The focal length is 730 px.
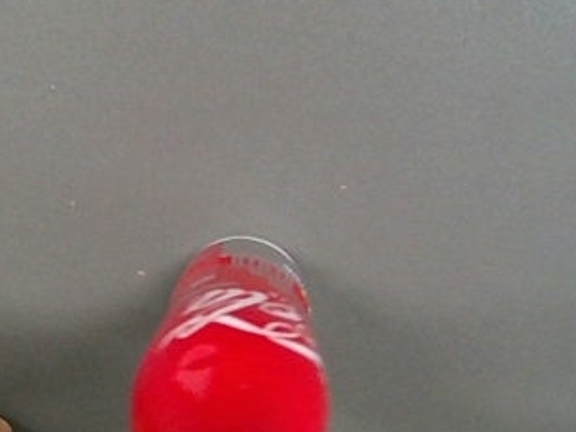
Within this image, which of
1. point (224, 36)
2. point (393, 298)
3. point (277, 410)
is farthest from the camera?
point (393, 298)

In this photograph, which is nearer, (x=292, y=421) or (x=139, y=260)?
(x=292, y=421)

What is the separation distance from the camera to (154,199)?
289 millimetres

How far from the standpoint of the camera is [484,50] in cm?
29.1

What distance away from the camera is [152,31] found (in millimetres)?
279

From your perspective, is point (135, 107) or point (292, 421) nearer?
point (292, 421)

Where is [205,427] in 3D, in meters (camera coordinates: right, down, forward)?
(-0.017, 0.044, 0.149)

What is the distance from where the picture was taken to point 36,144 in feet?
0.93

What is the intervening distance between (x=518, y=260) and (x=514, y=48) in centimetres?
8.5

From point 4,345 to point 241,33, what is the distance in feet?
0.52

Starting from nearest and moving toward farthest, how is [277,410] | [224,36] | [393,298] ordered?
1. [277,410]
2. [224,36]
3. [393,298]

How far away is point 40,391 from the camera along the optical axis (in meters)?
0.30

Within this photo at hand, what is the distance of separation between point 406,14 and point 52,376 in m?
0.20

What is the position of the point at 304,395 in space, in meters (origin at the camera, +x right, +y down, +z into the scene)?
(0.004, 0.042, 0.169)

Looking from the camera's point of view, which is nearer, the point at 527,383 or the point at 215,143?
the point at 215,143

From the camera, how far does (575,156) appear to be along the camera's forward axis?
301mm

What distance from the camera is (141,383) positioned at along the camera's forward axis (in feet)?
0.58

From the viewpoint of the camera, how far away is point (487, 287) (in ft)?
1.00

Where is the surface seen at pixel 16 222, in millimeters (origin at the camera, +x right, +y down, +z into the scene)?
(-109, 3, 286)

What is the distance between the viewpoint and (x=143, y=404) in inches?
6.64

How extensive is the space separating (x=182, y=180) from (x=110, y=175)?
0.094 ft

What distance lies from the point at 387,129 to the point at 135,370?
0.14 meters

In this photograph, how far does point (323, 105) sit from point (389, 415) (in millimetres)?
134
